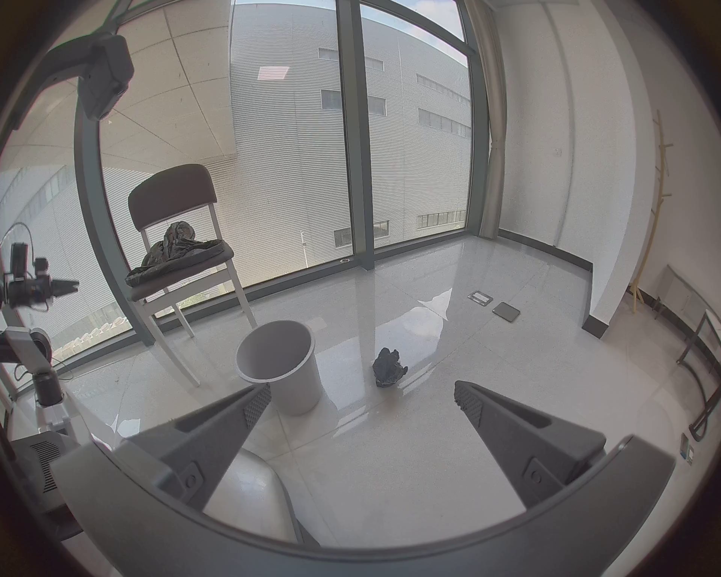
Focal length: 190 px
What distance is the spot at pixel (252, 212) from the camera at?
The depth is 0.97 m.
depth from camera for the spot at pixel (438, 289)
About 1.10 m.
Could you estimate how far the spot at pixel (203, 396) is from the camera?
The depth is 0.55 m.
